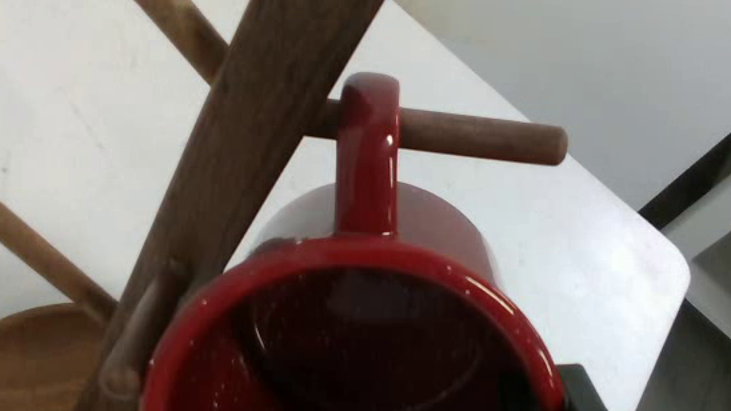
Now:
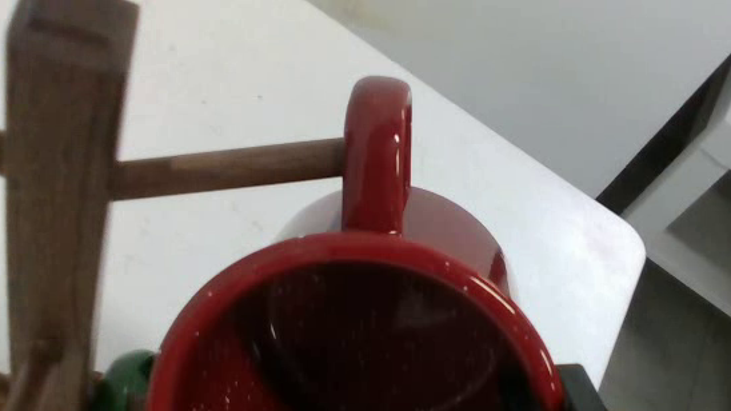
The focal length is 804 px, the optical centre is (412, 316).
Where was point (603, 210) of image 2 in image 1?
[651, 229]
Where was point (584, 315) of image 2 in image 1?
[626, 333]
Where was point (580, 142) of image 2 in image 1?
[619, 162]
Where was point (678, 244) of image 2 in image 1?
[702, 275]
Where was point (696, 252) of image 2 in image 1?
[719, 286]
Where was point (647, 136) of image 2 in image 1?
[687, 164]
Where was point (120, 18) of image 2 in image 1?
out of view
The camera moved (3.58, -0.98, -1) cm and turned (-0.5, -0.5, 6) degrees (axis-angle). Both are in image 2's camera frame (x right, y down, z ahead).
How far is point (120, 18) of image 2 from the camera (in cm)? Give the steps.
Same point in image 1: out of view, so can't triangulate
Depth by eye ≈ 18.6 cm
